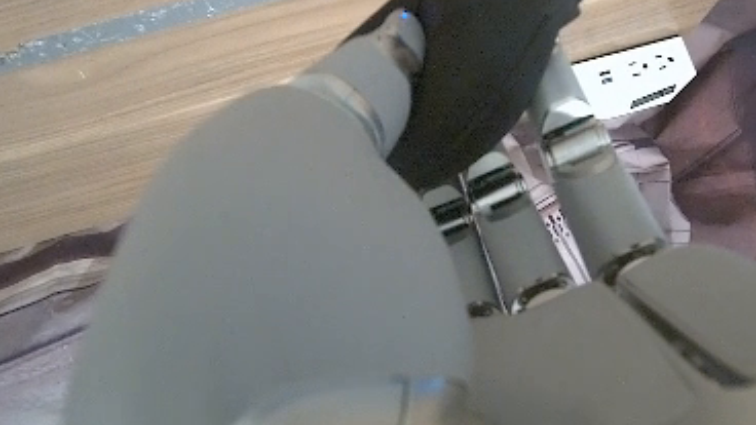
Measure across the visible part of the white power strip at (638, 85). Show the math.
True size ≈ 6.5 cm
Edges: (629, 50), (644, 108)
Size in the image = √((644 − 629)² + (108 − 50)²) = 60 px
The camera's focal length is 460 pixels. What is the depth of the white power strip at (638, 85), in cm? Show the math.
Distance from the camera = focal length × true size / size in the image = 460 × 6.5 / 60 = 49.8 cm
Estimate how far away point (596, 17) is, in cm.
42.8
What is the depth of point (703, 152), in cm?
57.5
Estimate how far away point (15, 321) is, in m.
0.477
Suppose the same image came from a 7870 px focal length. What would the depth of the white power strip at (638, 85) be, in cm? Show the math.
Distance from the camera = focal length × true size / size in the image = 7870 × 6.5 / 60 = 852.6 cm
